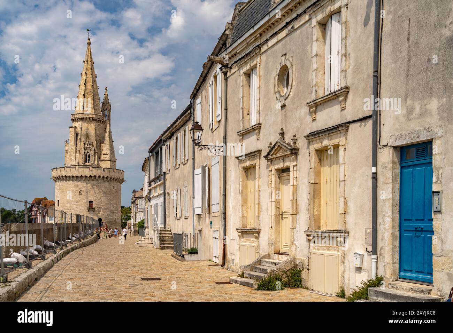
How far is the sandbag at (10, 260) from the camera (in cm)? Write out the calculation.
Opposite edges: (3, 260), (17, 260)
True size ≈ 31.3 cm
Apparent size = 17 − 3 = 14 px
Focal length ≈ 470 px
Depth = focal length × true size ÷ apparent size = 470 × 31.3 ÷ 14 = 1050.8 cm
